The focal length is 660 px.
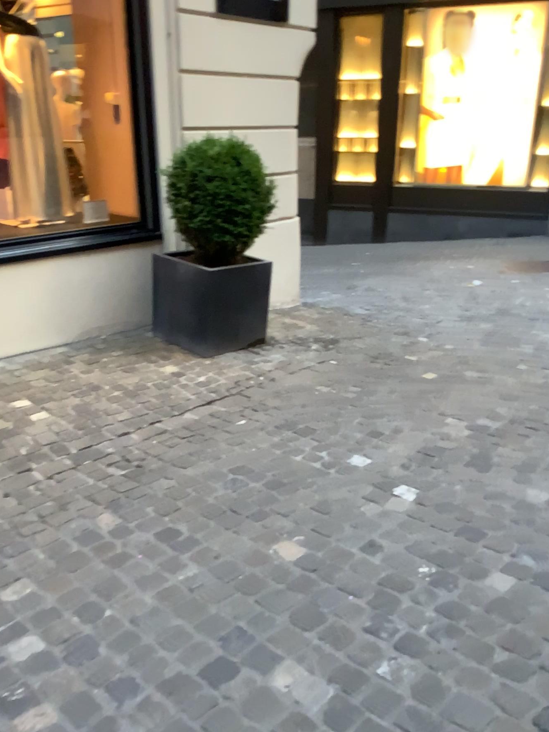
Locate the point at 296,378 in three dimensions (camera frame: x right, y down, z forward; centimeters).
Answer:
(14, 8, 405)

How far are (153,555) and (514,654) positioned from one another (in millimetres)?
1152

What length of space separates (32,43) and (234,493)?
132 inches

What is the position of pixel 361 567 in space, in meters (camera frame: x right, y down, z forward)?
(0.28, 0.65, 2.13)

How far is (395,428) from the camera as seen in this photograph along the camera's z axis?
128 inches

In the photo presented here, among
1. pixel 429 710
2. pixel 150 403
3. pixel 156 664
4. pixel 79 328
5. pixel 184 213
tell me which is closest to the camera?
pixel 429 710

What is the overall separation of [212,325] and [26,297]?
1203 millimetres

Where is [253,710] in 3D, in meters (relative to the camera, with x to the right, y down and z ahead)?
(-0.05, 0.82, 1.58)

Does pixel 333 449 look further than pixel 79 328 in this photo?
No

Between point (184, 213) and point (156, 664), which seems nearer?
point (156, 664)

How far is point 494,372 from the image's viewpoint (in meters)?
4.07

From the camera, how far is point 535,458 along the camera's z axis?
9.35 ft

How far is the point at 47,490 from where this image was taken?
2.71 m

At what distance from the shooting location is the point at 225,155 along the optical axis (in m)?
4.21

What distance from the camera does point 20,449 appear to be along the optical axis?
10.1ft

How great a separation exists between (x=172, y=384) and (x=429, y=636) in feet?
8.01

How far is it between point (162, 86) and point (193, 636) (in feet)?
12.6

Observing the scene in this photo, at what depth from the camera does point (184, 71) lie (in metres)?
4.64

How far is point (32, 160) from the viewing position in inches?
172

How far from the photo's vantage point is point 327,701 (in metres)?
1.60

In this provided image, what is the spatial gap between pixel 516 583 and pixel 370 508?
24.4 inches

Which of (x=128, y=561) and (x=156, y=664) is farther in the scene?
(x=128, y=561)

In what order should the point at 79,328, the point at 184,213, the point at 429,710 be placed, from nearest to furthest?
the point at 429,710, the point at 184,213, the point at 79,328
